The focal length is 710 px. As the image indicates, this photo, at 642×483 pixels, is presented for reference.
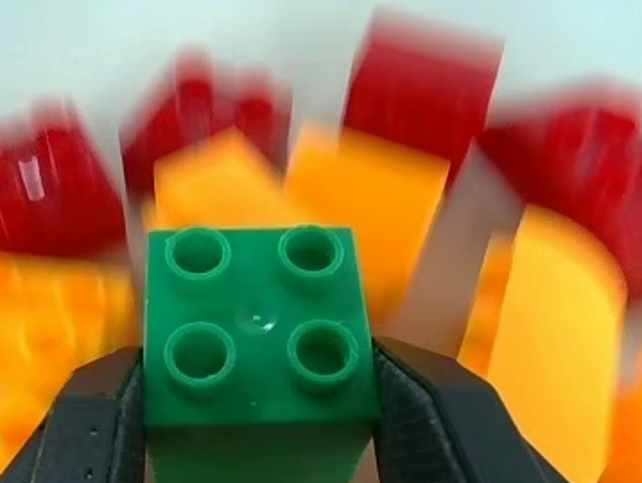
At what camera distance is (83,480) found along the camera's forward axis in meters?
0.062

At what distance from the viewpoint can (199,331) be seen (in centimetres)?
8.8

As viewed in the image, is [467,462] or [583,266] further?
[583,266]

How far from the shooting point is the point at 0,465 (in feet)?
0.305

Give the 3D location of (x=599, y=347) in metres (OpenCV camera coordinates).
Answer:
(0.044, 0.017, 0.118)

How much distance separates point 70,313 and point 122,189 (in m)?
0.059

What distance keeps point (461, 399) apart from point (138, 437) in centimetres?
3.7

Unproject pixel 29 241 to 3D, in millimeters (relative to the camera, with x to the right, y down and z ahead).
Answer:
(-57, 0, 133)

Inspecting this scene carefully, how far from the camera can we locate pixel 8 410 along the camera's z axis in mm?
98

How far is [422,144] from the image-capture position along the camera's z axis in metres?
0.157

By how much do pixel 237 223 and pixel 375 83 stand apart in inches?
1.92

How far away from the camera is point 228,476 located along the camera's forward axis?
0.328ft

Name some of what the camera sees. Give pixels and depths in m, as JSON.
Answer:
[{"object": "green block", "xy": [255, 354], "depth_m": 0.089}]

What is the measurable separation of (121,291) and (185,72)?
58 millimetres

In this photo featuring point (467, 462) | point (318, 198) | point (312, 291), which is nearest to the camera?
point (467, 462)

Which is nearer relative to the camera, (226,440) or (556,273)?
(226,440)

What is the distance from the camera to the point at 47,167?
13.8 centimetres

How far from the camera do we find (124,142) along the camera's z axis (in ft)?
0.491
